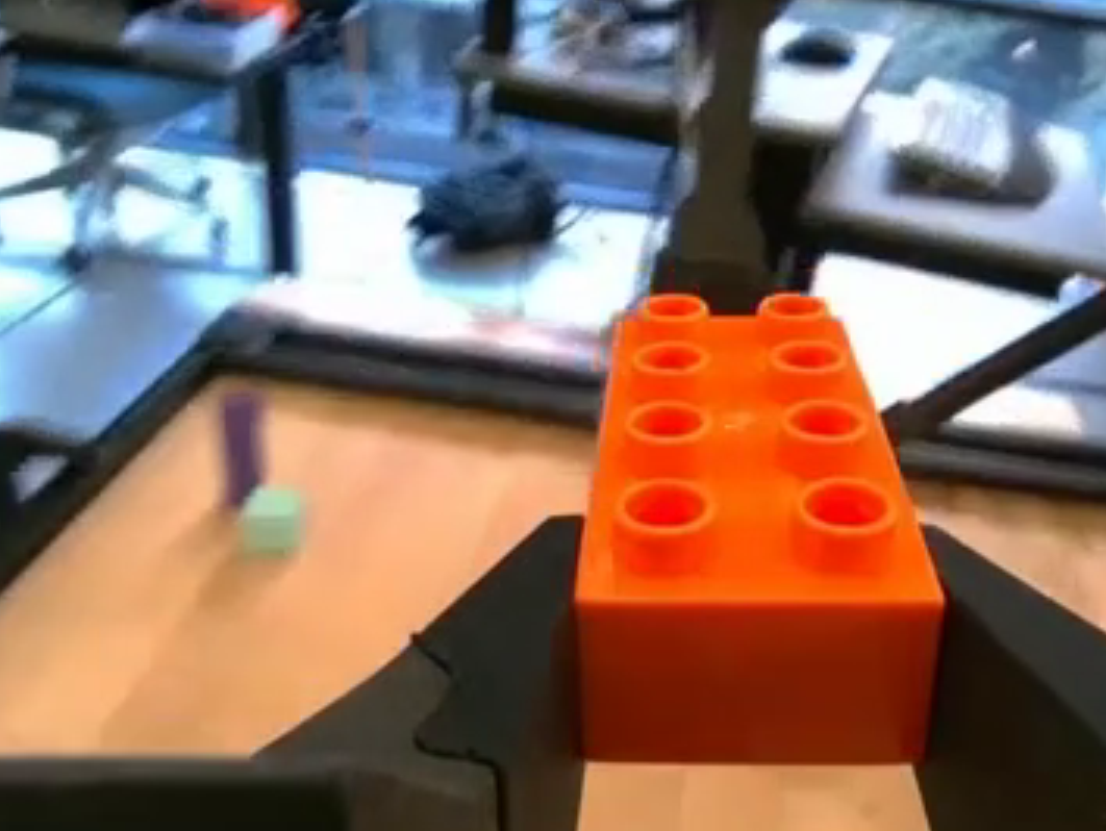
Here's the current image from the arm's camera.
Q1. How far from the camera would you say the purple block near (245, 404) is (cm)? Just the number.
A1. 62.1

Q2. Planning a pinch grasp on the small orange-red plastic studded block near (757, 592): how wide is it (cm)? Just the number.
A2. 3.1

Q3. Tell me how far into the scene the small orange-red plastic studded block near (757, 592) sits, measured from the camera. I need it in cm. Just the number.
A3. 8.7

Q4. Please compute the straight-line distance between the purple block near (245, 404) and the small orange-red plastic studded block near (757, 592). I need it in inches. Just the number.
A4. 23.5

